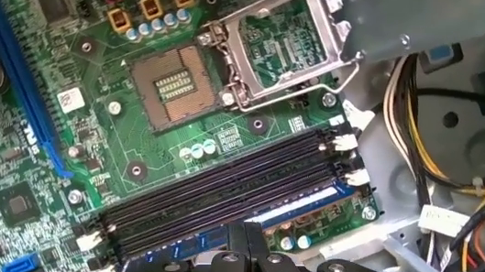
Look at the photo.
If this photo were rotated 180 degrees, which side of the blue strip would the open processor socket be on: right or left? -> right
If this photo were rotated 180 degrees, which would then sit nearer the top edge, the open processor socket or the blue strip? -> the blue strip
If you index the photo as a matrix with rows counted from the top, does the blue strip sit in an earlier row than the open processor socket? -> no
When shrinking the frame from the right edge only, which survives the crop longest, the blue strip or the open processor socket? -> the open processor socket
